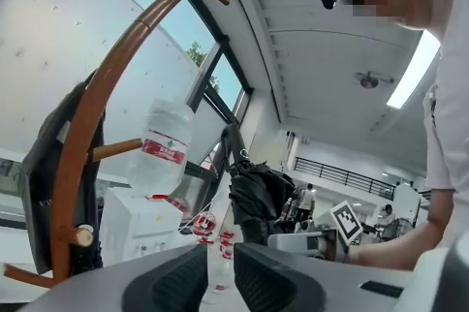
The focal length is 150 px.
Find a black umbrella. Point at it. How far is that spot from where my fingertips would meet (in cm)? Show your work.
Where the fingertips would meet: at (231, 240), depth ≈ 11.0 cm
Black umbrella: at (262, 190), depth ≈ 20.7 cm
Forward = object depth - fingertip depth = 20.7 - 11.0 = 9.7 cm
Right of the fingertips ≈ 5.0 cm
Down from the fingertips ≈ -2.9 cm
Total distance = √(forward² + right² + down²) = √(9.7² + 5.0² + (-2.9)²) = 11.3 cm
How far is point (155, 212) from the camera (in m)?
0.58
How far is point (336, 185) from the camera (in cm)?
422.5
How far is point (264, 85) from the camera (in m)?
1.94
